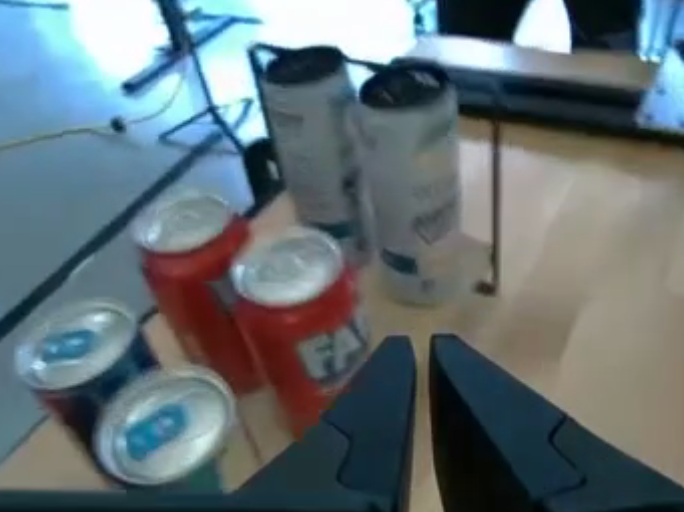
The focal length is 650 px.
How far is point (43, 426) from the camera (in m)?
0.416
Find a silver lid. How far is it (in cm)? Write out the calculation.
Pixel: (165, 424)
Opposite edges: (103, 464), (226, 387)
Size in the image = sqrt((226 - 103)^2 + (464 - 387)^2) = 145 px
Real size: about 5.1 cm
Distance = focal length * real size / size in the image = 650 * 5.1 / 145 = 22.9 cm
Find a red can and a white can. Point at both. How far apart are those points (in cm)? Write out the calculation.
Red can: at (193, 233), depth: about 34.9 cm
White can: at (406, 93), depth: about 36.0 cm
Difference in the image plane: about 13.9 cm
Depth difference = 36.0 - 34.9 = 1.1 cm
Total distance = sqrt(difference in the image plane^2 + depth difference^2) = sqrt(13.9^2 + 1.1^2) = 13.9 cm
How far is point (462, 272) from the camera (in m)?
0.459
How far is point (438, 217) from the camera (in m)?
0.399
